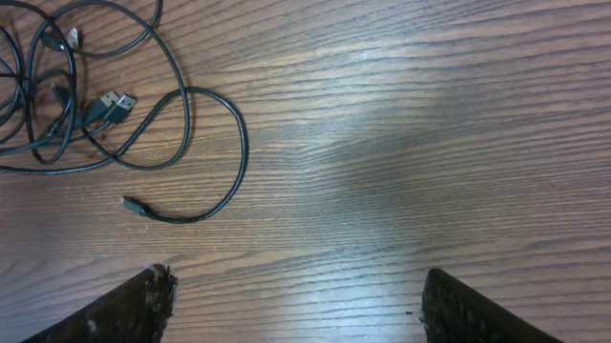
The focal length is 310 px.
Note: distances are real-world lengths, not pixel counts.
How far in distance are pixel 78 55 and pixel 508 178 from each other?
38.2 cm

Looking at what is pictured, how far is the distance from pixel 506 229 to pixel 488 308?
0.20 m

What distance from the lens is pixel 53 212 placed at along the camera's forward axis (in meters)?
0.33

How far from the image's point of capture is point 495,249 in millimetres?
238

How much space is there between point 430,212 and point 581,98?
0.410 feet

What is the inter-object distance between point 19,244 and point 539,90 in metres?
0.53

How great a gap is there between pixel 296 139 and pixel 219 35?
10.6cm

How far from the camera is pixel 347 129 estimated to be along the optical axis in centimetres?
24.4

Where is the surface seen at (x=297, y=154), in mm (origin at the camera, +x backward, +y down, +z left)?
(-258, -13, 4)

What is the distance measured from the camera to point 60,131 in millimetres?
300

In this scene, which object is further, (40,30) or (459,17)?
(40,30)

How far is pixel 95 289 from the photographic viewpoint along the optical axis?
0.34m

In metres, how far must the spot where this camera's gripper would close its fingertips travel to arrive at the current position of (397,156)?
0.17

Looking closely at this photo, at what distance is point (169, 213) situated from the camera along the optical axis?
298 mm

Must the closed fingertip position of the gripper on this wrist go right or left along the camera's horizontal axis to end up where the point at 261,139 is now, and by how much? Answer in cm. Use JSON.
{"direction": "left", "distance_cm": 3.5}

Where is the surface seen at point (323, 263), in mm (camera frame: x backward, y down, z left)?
(-273, 82, -18)

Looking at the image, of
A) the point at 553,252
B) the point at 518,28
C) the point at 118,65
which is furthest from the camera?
the point at 118,65

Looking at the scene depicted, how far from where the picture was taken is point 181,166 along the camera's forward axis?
11.21 inches

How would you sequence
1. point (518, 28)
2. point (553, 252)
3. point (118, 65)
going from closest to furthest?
1. point (518, 28)
2. point (553, 252)
3. point (118, 65)

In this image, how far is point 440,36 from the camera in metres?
0.22

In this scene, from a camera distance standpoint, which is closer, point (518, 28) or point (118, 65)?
point (518, 28)

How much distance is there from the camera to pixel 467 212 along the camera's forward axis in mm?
236

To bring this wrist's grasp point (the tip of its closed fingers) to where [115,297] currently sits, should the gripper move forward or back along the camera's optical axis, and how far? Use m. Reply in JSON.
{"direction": "back", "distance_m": 0.024}

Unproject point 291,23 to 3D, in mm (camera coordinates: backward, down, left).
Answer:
(-237, -113, 9)

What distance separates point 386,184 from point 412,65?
91 mm

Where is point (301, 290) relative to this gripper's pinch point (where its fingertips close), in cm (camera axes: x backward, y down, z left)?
(-18.8, 7.5, 0.1)

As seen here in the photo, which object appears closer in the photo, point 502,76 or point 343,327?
point 502,76
